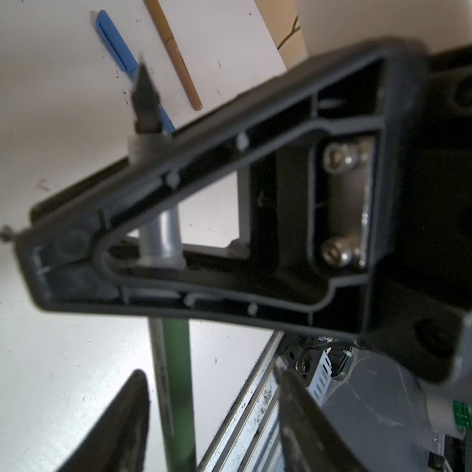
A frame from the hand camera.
Input: For a person standing where the camera is and facing the same way, which hand, right or left, is nearer to the blue pen at (119,53)?
Output: left
Input: Should the operator aim the camera further left or right to frame the blue pen at (119,53) in the middle?
Output: left
